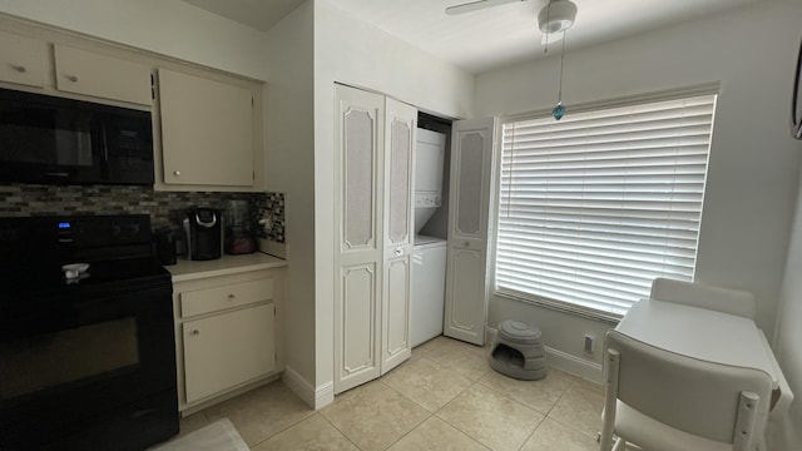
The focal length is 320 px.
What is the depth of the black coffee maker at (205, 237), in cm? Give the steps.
Endpoints: (202, 207), (202, 260)
True size ≈ 34.4 cm
Apparent size = 260 − 207 = 53 px
Depth = focal length × true size ÷ apparent size = 320 × 34.4 ÷ 53 = 207.7 cm
